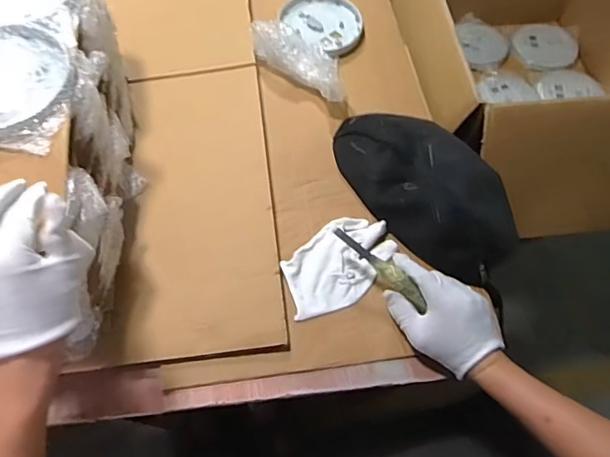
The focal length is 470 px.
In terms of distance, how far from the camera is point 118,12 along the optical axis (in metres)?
0.746

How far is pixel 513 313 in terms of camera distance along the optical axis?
4.175ft

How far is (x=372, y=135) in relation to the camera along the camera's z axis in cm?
62.1

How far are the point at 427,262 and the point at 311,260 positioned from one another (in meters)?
0.144

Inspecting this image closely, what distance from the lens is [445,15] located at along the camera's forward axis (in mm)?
706

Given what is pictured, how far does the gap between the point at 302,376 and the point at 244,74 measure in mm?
440

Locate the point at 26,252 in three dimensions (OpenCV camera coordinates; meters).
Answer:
(-0.197, 0.017, 0.322)

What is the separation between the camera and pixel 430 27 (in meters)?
0.727

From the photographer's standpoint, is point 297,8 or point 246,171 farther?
point 297,8

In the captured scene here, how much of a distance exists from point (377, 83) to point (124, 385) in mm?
548

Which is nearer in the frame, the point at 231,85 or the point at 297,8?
the point at 231,85

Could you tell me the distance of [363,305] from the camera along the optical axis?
577 mm

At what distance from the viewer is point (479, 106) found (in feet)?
2.074

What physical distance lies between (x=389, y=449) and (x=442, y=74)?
0.537 m

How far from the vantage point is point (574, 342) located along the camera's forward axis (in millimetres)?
1238

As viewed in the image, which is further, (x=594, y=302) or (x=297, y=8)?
(x=594, y=302)

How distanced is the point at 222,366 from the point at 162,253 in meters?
0.160

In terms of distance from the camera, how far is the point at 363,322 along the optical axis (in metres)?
0.566

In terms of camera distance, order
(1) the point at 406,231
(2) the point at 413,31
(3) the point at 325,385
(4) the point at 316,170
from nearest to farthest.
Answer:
(3) the point at 325,385
(1) the point at 406,231
(4) the point at 316,170
(2) the point at 413,31

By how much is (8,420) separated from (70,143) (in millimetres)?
243

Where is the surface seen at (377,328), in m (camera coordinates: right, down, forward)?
(0.085, 0.118, 0.561)

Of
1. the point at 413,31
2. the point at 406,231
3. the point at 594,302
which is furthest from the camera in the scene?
the point at 594,302

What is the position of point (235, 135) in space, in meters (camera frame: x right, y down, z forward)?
(-0.097, -0.130, 0.642)
